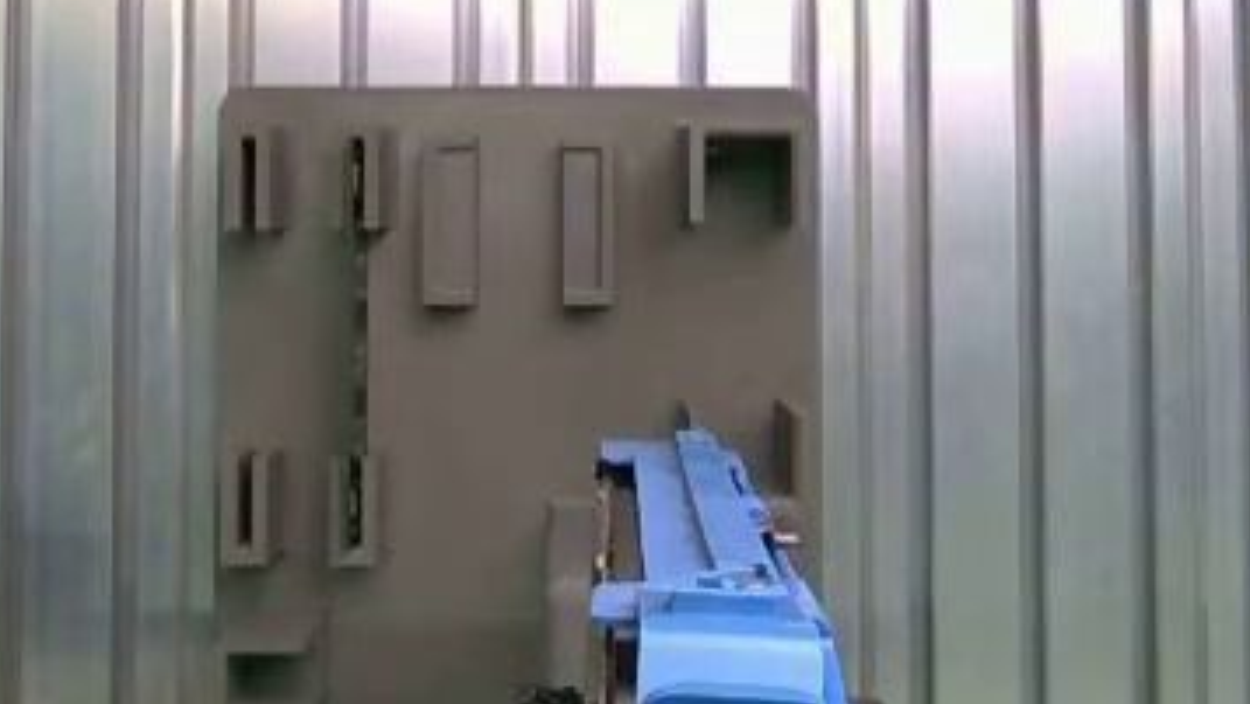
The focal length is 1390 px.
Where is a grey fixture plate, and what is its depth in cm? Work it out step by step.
Pixel: (516, 323)
Edge pixels: (216, 411), (808, 417)
Size in pixels = √((808 − 216)² + (417 − 411)²) = 592 px
Real size ≈ 20.1 cm
Depth = focal length × real size ÷ size in pixels = 1390 × 20.1 ÷ 592 = 47.2 cm
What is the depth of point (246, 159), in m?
0.460
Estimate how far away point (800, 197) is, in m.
0.467
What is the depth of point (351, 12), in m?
0.488
